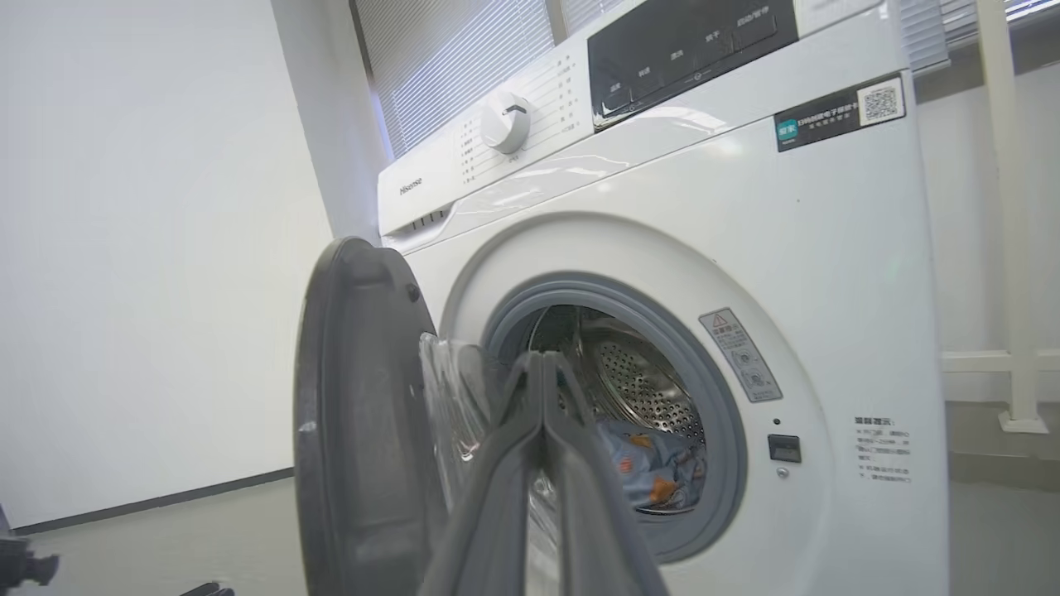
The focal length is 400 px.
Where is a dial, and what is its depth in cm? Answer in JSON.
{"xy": [504, 123], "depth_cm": 40.0}
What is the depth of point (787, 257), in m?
0.26
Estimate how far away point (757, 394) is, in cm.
30.9
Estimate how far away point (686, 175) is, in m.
0.30
